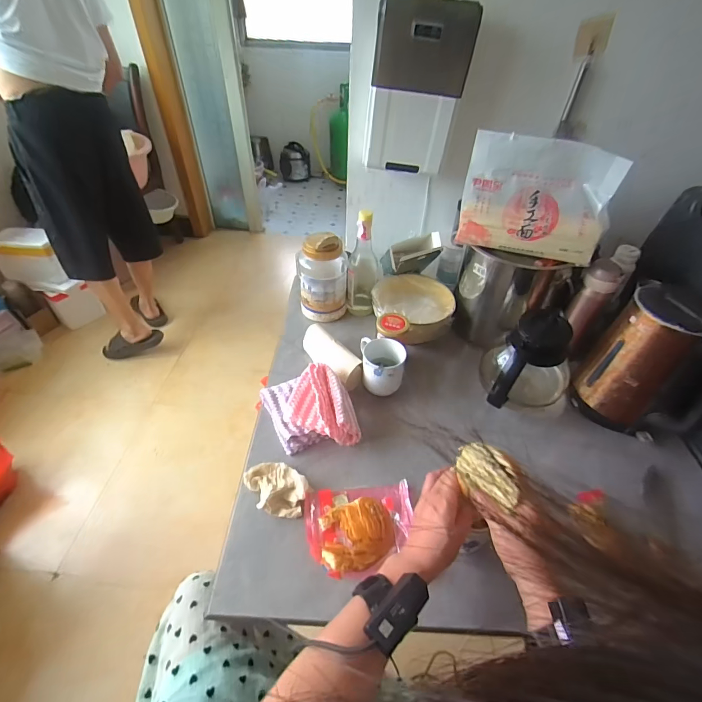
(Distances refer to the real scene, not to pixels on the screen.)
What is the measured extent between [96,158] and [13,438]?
104.4 cm

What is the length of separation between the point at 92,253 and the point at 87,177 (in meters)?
0.245

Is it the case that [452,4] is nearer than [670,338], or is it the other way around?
[670,338]

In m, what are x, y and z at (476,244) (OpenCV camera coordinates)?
(0.235, -0.200, 0.715)

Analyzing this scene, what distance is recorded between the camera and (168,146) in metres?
1.863

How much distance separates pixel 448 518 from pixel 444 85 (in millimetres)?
734

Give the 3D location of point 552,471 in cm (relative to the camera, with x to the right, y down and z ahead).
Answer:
(35.0, 20.9, 66.4)

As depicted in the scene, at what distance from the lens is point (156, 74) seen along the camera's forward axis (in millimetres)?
1694

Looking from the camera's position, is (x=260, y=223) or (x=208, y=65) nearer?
(x=208, y=65)

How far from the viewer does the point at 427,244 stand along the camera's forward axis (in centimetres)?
85.3

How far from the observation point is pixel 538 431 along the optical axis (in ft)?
2.336

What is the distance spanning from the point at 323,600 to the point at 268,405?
0.317 m

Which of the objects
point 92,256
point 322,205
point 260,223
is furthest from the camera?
point 322,205

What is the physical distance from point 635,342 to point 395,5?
2.205 feet

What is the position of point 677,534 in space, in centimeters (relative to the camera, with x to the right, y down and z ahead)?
(46.4, 26.1, 54.3)

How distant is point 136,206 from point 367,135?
3.266 ft

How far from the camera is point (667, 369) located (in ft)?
1.830

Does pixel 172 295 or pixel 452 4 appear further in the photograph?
pixel 172 295

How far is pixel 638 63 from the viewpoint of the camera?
89.2 centimetres

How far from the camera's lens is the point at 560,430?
2.310 feet

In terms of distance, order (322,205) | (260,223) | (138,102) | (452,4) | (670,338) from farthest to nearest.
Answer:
(322,205), (260,223), (138,102), (452,4), (670,338)

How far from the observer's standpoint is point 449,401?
0.896m

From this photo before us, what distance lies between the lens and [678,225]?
71.7 centimetres
